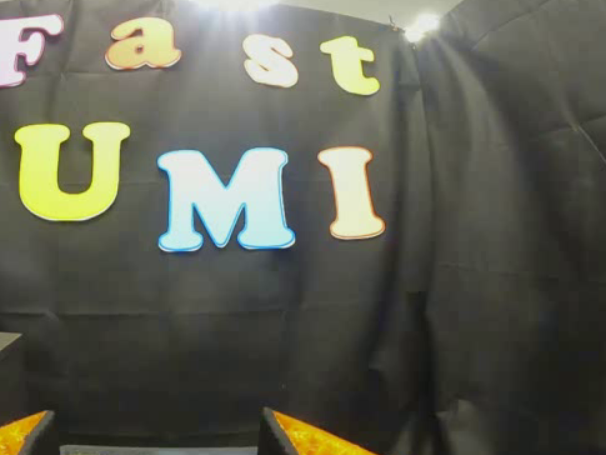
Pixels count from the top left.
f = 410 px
The depth at pixel (x=48, y=140) is 36.2 inches.
Of pixel (x=379, y=23) and pixel (x=211, y=6), the more distant from the viewpoint is pixel (x=379, y=23).
The range from the camera to pixel (x=263, y=291) is 39.9 inches.
The camera sees pixel (x=317, y=306) at a depth of 41.6 inches.
Pixel (x=73, y=54) sits 38.9 inches from the camera.
The z-distance from the camera to pixel (x=34, y=180) is 34.9 inches.
